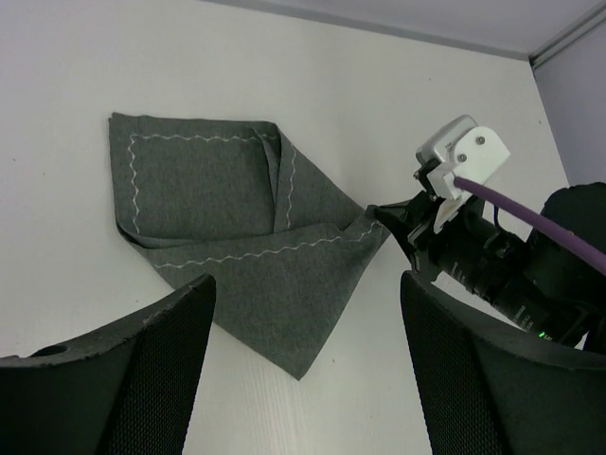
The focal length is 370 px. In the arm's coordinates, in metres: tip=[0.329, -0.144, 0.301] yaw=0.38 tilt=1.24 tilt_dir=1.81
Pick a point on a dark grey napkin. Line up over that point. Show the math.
Dark grey napkin: pixel (222, 199)
Spot straight below the gripper: (208, 326)
Gap right in the picture ≈ 0.004 m
Gap up in the picture ≈ 0.145 m
Picture right, in the arm's axes = (cos(yaw), sin(yaw)) = (cos(0.38), sin(0.38)) = (0.929, 0.371)
Picture up, in the arm's axes = (-sin(yaw), cos(yaw)) = (-0.371, 0.929)
Move = gap right × picture right + gap up × picture up = 0.004 × (0.929, 0.371) + 0.145 × (-0.371, 0.929) = (-0.050, 0.136) m
Goal = tip + move = (0.329, -0.144) + (-0.050, 0.136) = (0.279, -0.008) m
Length of the move = √((-0.050)² + 0.136²) = 0.145 m
Lined up to begin with (within 0.02 m)? 0.145 ≥ 0.02, so no
